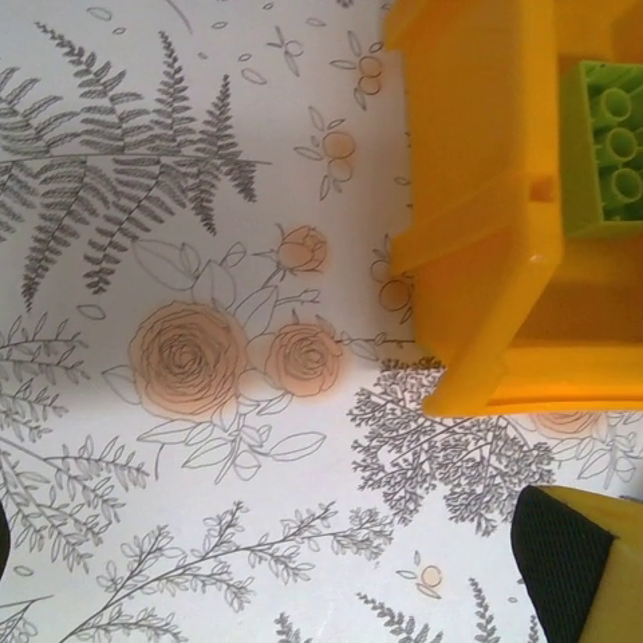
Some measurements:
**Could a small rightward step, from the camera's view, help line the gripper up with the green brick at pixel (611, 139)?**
yes

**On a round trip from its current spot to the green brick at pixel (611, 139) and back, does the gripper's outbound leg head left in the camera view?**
no

